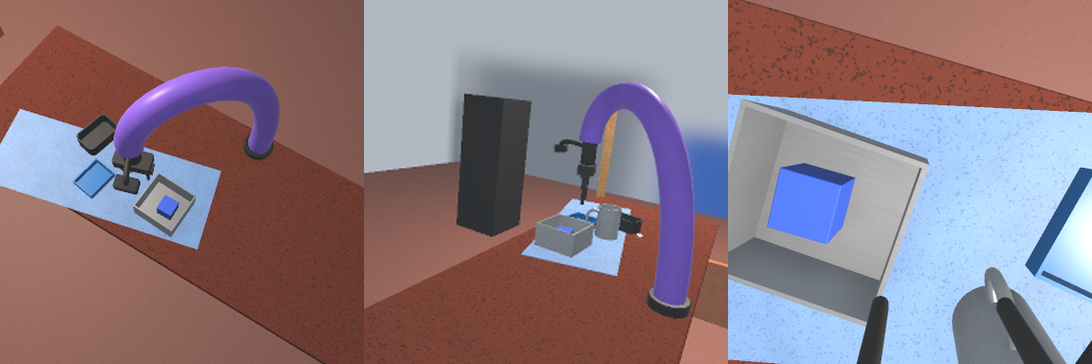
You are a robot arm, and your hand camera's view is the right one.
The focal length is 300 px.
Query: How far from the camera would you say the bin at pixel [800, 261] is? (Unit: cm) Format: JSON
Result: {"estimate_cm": 25.2}
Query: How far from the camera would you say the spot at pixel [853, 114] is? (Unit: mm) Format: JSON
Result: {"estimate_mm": 250}
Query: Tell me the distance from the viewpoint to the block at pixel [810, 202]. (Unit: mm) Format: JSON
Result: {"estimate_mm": 212}
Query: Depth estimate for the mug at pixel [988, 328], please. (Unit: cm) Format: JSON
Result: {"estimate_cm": 21.1}
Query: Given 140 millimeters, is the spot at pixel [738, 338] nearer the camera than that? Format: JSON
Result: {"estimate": false}
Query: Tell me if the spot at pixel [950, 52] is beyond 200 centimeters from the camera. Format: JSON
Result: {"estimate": false}
